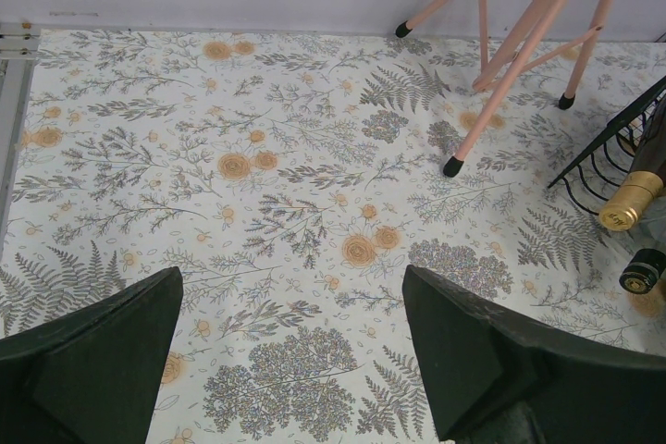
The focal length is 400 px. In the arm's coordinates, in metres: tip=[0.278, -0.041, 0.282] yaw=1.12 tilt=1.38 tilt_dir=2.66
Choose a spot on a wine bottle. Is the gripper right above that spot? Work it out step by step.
Wine bottle: pixel (659, 166)
Where the gripper would land: (253, 378)
Error right in the image ≈ 0.375 m
Error up in the image ≈ 0.179 m
Image right, in the arm's axes = (cos(yaw), sin(yaw)) = (cos(1.12), sin(1.12)) = (0.436, 0.900)
Image up, in the arm's axes = (-sin(yaw), cos(yaw)) = (-0.900, 0.436)
Move = error right * image right + error up * image up = 0.375 * (0.436, 0.900) + 0.179 * (-0.900, 0.436) = (0.002, 0.416) m
New position = tip + move = (0.278, -0.041) + (0.002, 0.416) = (0.280, 0.375) m
Length of the move = sqrt(0.002^2 + 0.416^2) = 0.416 m
Lined up (within 0.02 m)? 0.416 >= 0.02, so no
